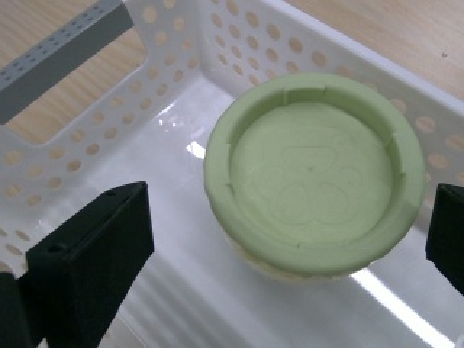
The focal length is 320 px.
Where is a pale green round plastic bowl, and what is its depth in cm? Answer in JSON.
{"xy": [313, 161], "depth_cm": 12.2}
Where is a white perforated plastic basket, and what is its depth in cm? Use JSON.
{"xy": [222, 44], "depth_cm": 19.7}
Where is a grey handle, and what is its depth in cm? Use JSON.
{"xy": [12, 89], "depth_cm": 13.6}
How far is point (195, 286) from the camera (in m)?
0.17
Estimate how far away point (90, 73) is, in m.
0.23
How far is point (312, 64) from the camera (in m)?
0.15
